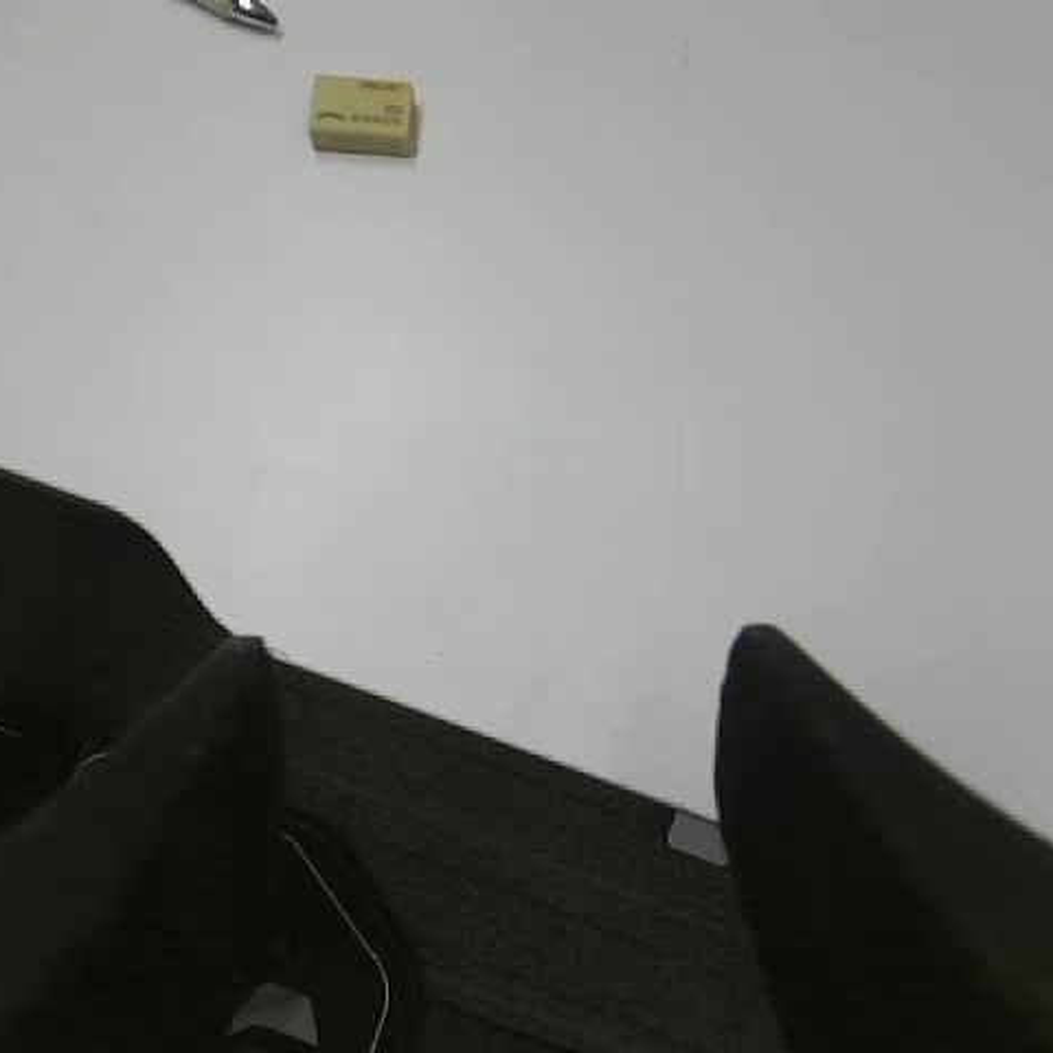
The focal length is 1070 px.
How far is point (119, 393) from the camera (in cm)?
32.4
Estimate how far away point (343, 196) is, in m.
0.345
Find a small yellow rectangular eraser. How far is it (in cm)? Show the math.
Pixel: (360, 115)
Endpoints: (313, 111), (415, 119)
Size in the image = sqrt((415 - 313)^2 + (119 - 111)^2) = 102 px
Real size ≈ 3.2 cm
Depth = focal length * real size / size in the image = 1070 * 3.2 / 102 = 33.6 cm
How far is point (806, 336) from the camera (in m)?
0.334
